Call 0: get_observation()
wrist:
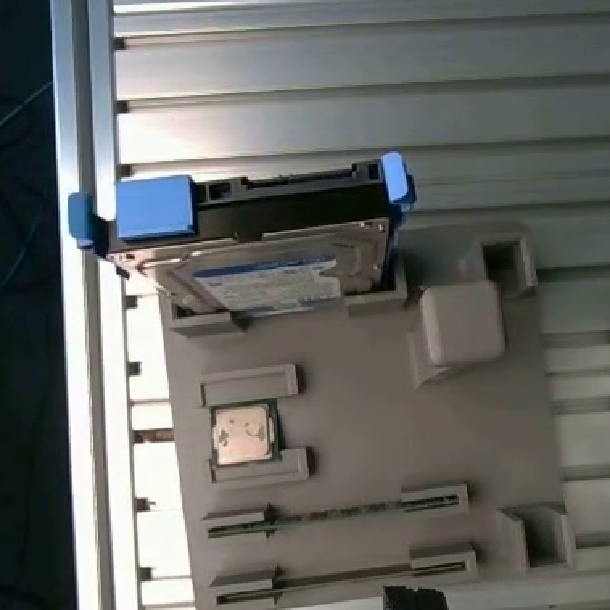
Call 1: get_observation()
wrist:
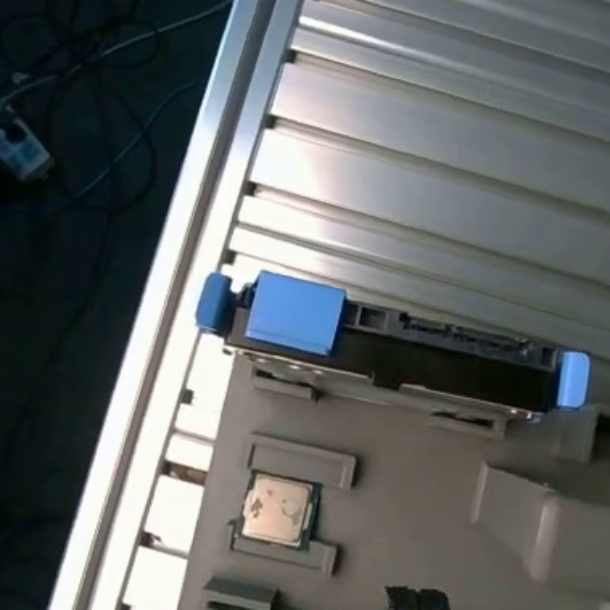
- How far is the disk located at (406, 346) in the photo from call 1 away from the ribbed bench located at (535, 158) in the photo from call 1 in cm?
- Just about 21.2 cm.
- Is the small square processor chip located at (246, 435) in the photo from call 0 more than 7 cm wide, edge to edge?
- no
